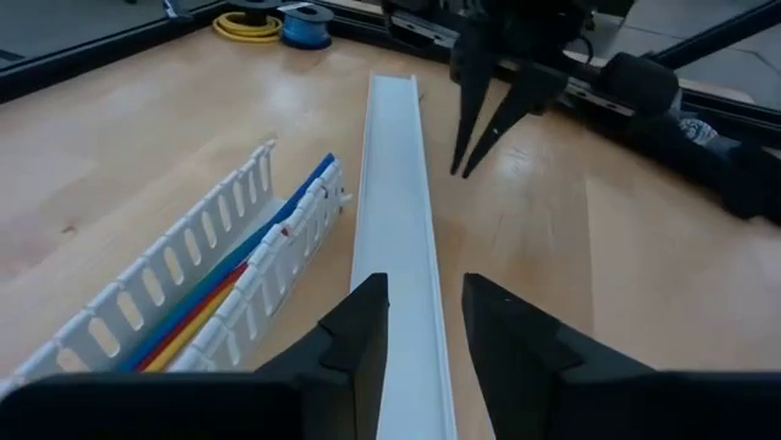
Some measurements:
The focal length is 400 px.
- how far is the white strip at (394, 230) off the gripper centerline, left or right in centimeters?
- 0.9 cm to the left.
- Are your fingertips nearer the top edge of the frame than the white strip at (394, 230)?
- No.
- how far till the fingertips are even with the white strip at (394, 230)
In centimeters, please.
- 15.3 cm.
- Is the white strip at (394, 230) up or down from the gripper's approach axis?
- Down.
